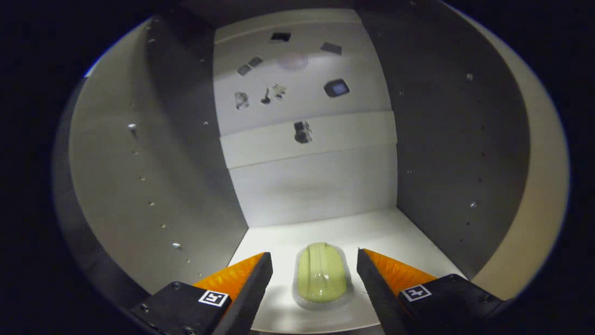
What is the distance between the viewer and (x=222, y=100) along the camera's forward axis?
321 millimetres

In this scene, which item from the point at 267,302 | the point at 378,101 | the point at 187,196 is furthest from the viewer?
the point at 378,101

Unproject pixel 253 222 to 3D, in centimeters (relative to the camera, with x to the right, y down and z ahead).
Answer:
(-10.3, 14.2, 38.0)

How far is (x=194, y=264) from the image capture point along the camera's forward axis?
0.174m

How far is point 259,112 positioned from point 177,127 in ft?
0.530

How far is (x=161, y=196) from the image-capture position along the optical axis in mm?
162

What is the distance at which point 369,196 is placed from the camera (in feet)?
1.137

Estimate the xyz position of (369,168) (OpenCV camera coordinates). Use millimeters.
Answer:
(141, 0, 332)

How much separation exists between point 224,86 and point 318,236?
0.390 meters

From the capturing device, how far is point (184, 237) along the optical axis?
177 mm

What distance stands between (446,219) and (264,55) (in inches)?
18.26

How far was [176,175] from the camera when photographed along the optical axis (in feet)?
0.646

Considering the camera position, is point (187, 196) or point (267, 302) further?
point (187, 196)

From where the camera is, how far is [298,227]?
35.2 centimetres

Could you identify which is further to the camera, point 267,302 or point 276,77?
point 276,77

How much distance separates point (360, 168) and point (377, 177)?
4.4cm

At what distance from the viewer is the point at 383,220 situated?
307 millimetres
